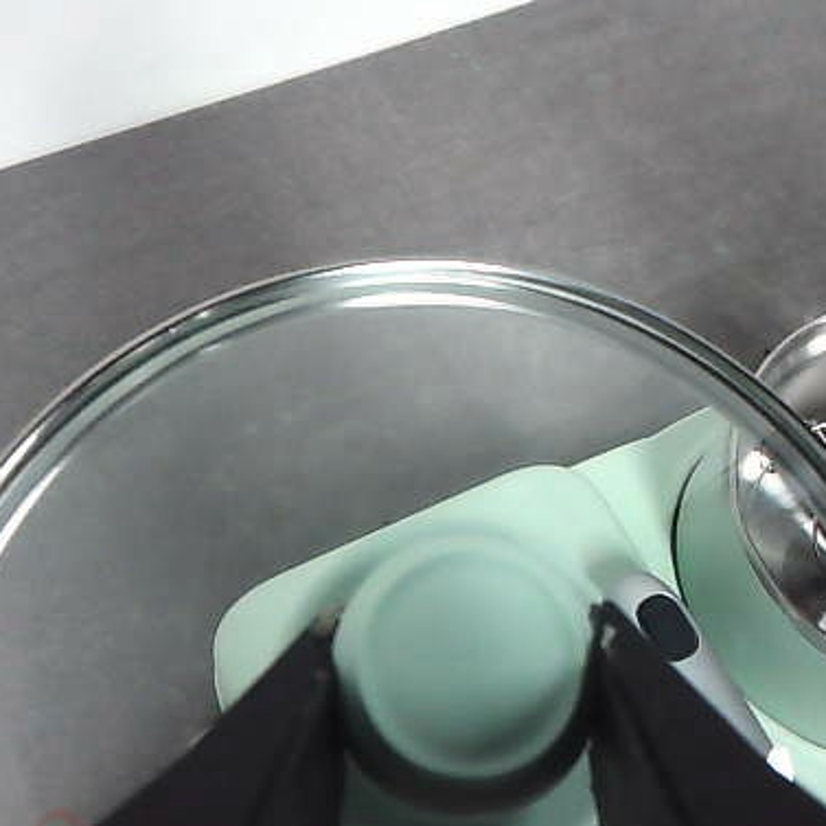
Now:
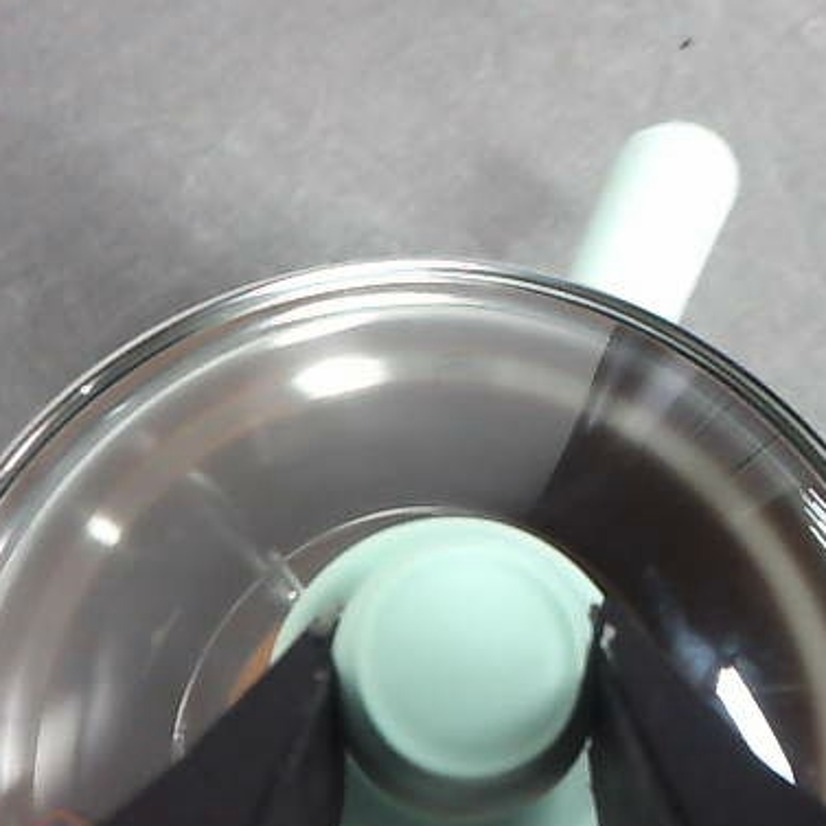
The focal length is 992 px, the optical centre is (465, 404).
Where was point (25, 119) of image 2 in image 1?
[620, 149]
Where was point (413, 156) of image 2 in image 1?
out of view
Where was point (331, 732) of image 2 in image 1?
on the gripper
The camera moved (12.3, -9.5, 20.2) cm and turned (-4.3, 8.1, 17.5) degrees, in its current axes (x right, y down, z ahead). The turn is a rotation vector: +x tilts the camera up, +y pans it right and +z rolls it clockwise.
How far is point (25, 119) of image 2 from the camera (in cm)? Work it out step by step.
Same point in image 1: (620, 149)
Lens distortion: small
Without the rotation = (620, 149) rotated by (4.3, -8.1, -17.5) degrees = (386, 57)
Parallax in x = 386 − 25 = 361 px
Pixels from centre = 386 − 465 = -79 px
Depth = (focal length × move right − pixels from centre × move ahead) / parallax = (992 × 12.3 − (-79) × 20.2) / 361 = (12201.6 − (-1595.8)) / 361 = 13797.4 / 361 = 38.2 cm
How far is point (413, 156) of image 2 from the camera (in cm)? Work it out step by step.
Same point in image 1: out of view, so can't triangulate
Estimated depth ≈ 38.9 cm
